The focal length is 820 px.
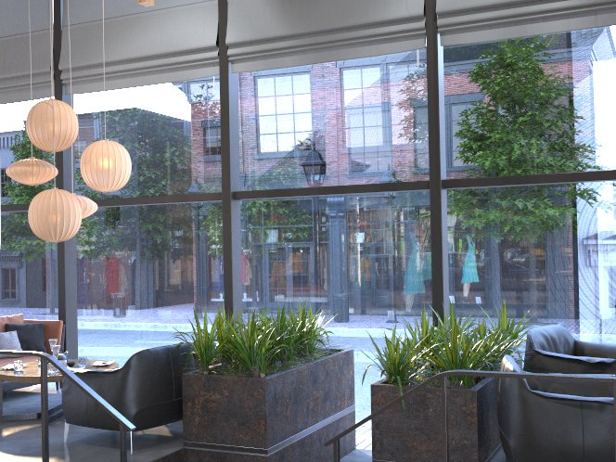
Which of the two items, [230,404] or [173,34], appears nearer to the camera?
[230,404]

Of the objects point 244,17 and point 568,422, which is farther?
point 244,17

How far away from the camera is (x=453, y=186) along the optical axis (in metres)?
7.22

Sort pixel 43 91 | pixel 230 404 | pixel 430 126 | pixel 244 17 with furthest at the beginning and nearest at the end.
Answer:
1. pixel 43 91
2. pixel 244 17
3. pixel 430 126
4. pixel 230 404

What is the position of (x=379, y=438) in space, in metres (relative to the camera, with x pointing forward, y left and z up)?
(5.49, -0.47, -1.38)

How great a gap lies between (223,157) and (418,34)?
2.19 meters

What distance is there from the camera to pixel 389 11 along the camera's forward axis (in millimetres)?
7370

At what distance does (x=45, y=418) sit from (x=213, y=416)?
55.8 inches

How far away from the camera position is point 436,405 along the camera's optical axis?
534 cm

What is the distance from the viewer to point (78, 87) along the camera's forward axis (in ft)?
28.9

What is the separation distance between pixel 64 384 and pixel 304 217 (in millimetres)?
18311

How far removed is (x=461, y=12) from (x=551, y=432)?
3876mm

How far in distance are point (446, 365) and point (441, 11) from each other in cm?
326

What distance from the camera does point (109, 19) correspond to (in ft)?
28.3

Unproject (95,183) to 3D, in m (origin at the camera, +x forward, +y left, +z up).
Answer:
(7.33, 1.92, 0.43)

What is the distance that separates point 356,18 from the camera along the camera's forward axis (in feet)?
24.6

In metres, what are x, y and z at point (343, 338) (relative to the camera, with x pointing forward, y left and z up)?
(20.12, -0.86, -2.61)

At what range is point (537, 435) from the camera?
15.6 feet

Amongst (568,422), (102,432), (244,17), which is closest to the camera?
(568,422)

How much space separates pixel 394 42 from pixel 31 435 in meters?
4.58

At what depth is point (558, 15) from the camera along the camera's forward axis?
22.5 ft

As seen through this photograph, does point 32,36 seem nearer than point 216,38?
No

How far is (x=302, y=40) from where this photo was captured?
304 inches
